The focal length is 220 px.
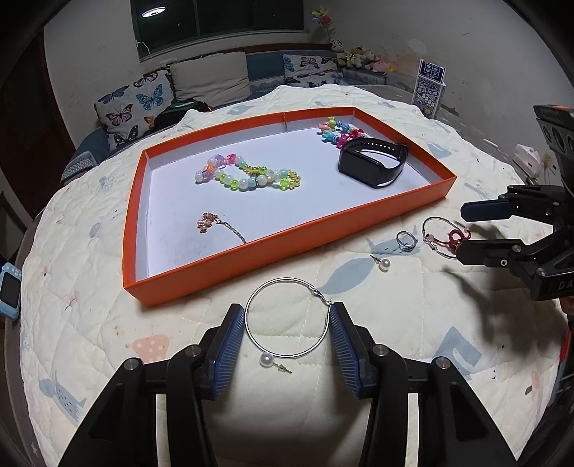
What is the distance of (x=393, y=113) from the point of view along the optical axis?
1.062 ft

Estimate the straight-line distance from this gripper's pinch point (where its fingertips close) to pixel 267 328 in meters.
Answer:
0.018

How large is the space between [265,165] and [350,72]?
2.265 m

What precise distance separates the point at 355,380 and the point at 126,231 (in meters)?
0.164

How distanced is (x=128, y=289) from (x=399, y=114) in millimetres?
471

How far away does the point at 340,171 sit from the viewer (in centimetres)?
20.6

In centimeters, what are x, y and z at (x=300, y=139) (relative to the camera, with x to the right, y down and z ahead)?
(1.6, -13.6, 24.9)

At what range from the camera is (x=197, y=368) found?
0.070 m

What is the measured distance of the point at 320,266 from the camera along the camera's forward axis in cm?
14.5

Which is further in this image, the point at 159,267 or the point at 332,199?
the point at 332,199

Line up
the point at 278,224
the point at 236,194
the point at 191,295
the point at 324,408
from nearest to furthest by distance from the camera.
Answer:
1. the point at 324,408
2. the point at 191,295
3. the point at 278,224
4. the point at 236,194

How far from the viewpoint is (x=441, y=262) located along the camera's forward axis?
144 mm

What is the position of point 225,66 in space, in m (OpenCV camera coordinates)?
(-0.478, -1.417, 1.215)

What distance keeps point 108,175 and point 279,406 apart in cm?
36.6

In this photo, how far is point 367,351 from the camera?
0.077 meters

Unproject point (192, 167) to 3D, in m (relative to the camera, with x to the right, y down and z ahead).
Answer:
(-0.106, -0.092, 0.217)

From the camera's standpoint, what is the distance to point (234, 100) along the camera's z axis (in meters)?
1.389

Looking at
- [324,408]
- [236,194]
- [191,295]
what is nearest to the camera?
[324,408]

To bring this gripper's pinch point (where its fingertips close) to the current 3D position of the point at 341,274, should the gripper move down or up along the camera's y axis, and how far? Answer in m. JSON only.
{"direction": "up", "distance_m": 0.018}

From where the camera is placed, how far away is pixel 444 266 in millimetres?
141

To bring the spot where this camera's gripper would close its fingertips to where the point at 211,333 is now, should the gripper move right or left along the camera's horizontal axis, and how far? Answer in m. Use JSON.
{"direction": "left", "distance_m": 0.035}

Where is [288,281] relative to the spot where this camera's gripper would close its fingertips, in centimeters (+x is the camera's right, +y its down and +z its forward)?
(0.1, -1.5, 0.7)

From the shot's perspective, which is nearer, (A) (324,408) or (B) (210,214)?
(A) (324,408)

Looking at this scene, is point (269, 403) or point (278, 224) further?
point (278, 224)

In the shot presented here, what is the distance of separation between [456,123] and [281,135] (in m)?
0.523

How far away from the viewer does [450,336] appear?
0.353 feet

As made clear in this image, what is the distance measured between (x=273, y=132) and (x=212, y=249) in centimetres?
18.6
